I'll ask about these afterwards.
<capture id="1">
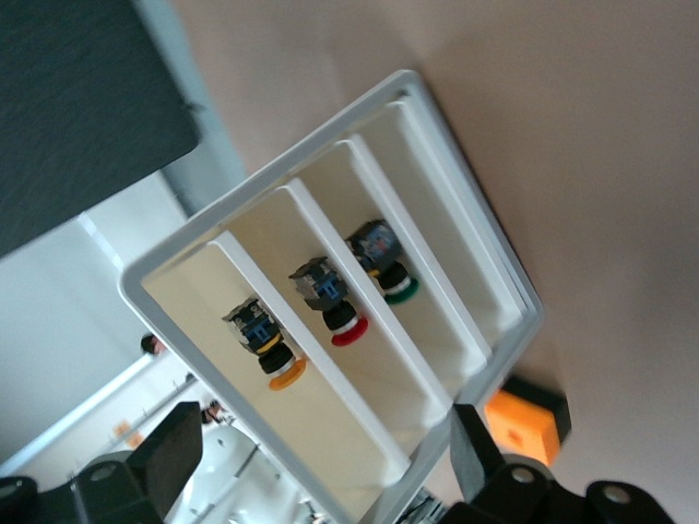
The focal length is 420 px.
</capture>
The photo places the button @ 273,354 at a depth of 35.6 cm.
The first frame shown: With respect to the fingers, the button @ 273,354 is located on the left.
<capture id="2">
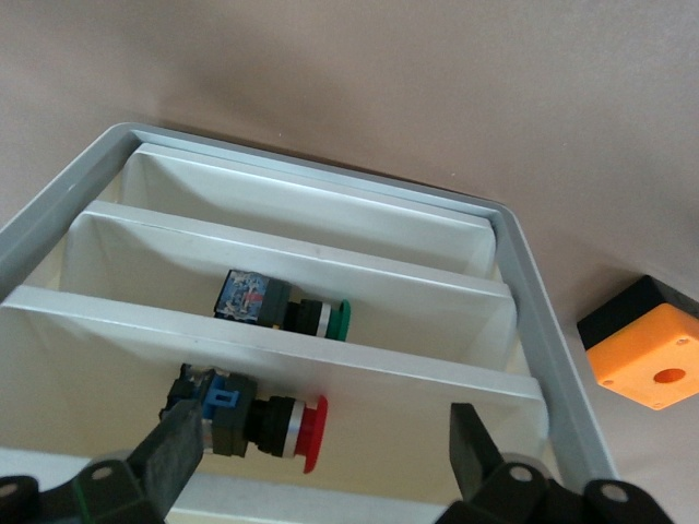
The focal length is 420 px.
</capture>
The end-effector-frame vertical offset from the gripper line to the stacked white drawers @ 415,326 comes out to 1.4 cm up.
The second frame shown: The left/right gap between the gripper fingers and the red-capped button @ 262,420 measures 3.5 cm to the left.
